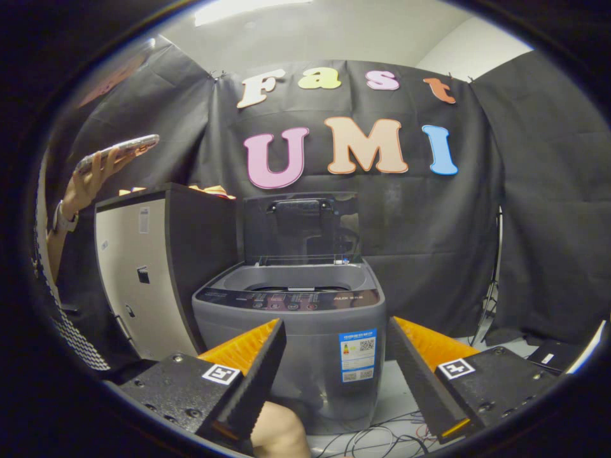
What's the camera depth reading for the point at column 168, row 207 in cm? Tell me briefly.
It's about 33.3 cm away.

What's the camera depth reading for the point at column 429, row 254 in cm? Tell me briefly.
It's about 73.8 cm away.

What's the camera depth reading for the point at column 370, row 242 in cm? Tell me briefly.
It's about 78.2 cm away.

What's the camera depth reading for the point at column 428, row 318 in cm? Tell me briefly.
It's about 74.2 cm away.

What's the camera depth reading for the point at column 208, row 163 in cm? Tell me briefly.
It's about 91.9 cm away.

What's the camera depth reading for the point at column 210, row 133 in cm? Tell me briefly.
It's about 90.9 cm away.

